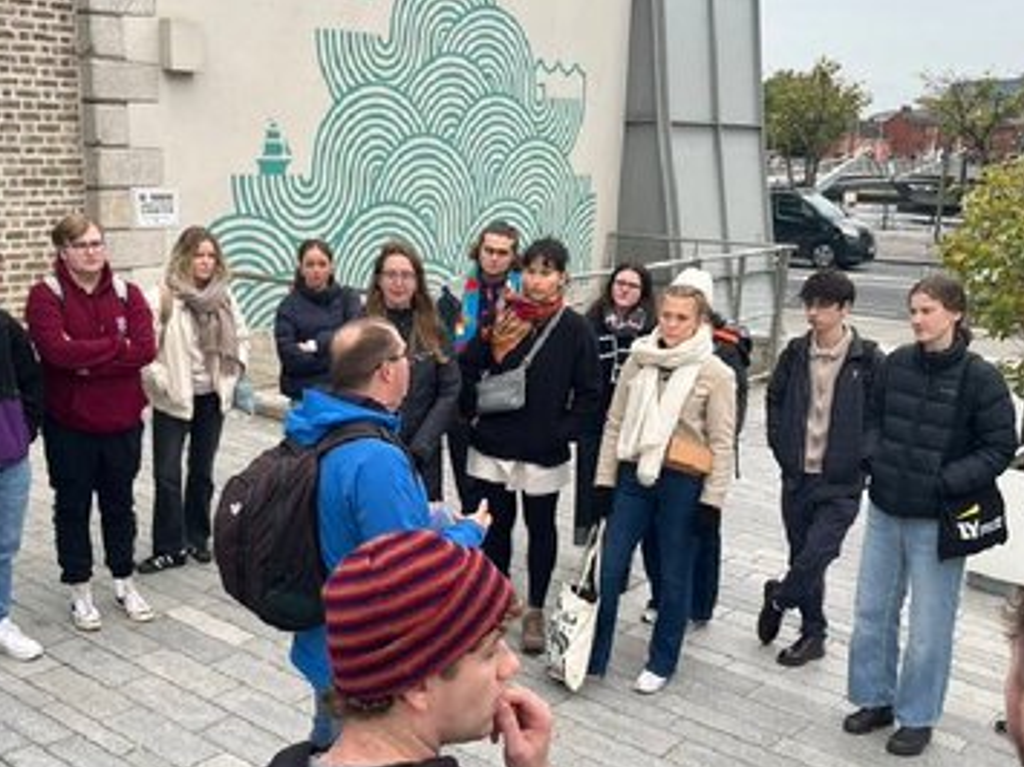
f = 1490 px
What depth does the camera see the black backpack at pixel 278,531 at in centimetres? Just the number.
363
How far from the camera would you say point 457,644 is in centimetres? Just the number.
207
I need the actual distance from point 457,644 to the black backpack at pixel 278,531, not the on-screen one. Measure in centimetres. Just the number.
162
